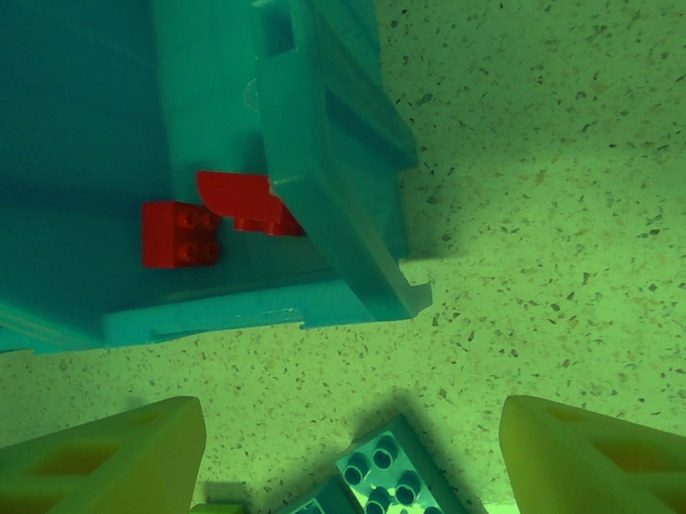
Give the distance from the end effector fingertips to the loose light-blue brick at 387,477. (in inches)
The loose light-blue brick at 387,477 sits 3.9 inches from the gripper's fingertips.
